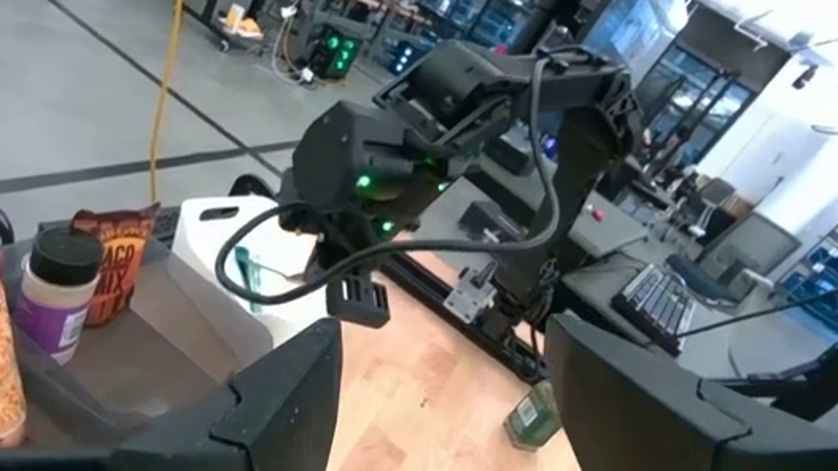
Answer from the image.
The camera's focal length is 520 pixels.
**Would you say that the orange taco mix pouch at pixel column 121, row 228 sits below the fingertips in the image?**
Nope.

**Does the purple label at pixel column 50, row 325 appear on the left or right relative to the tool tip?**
Left, no doubt.

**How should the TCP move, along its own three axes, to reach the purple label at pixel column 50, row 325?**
Using the gripper's own axes, the move from the fingertips to the purple label at pixel column 50, row 325 is 0.263 m left, 0.130 m down and 0.235 m forward.

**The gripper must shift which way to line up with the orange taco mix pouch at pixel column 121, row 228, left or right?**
Left, that's it.

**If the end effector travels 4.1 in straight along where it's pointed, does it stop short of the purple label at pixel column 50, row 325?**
yep

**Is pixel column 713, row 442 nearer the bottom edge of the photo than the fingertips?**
Yep.

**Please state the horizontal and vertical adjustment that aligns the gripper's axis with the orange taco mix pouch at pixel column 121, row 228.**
The gripper should go 0.233 m left and 0.077 m down.

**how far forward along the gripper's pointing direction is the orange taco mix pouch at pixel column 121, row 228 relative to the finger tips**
0.302 m.

